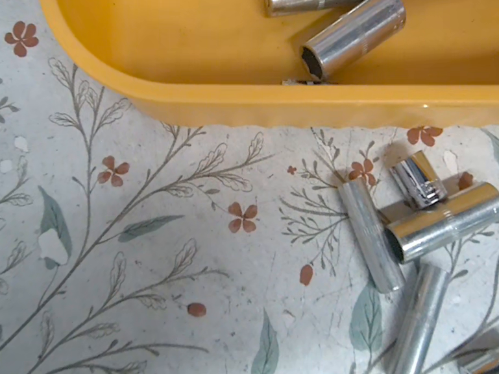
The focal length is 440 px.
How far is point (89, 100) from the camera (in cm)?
20.8
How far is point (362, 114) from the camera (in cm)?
17.5
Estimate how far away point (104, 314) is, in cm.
18.9
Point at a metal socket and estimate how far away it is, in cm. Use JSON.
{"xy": [373, 21], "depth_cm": 19.9}
